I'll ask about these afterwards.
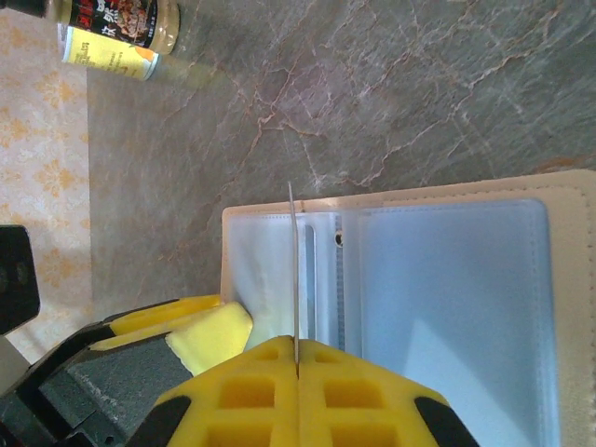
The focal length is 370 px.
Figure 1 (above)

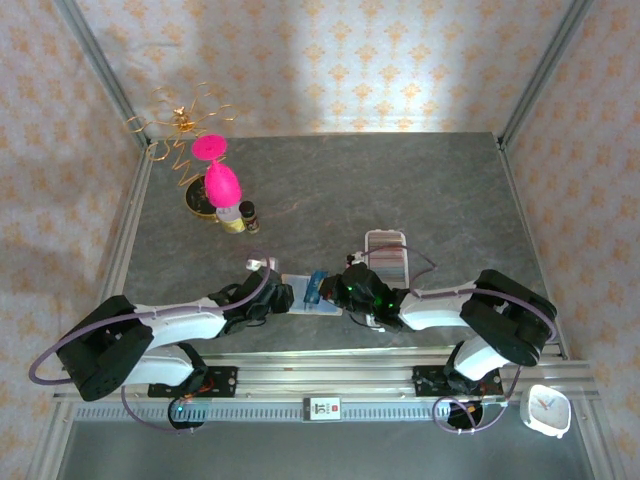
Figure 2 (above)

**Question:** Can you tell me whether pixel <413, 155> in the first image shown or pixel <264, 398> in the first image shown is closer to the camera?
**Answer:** Pixel <264, 398> in the first image shown.

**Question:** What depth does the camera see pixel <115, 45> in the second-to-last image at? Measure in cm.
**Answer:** 27.5 cm.

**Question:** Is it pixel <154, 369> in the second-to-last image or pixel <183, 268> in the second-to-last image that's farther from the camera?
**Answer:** Pixel <183, 268> in the second-to-last image.

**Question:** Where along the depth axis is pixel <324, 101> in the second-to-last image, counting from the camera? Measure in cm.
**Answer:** 14.7 cm.

